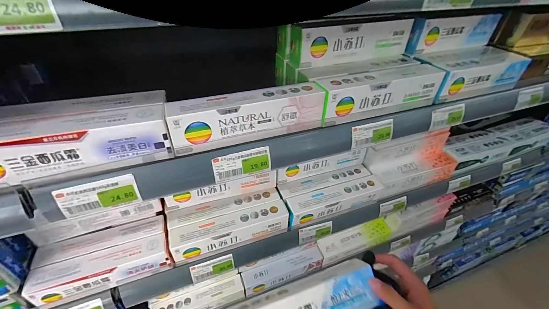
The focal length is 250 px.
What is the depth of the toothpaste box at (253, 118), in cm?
34.6
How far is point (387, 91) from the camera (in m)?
0.383
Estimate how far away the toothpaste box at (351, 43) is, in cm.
43.0
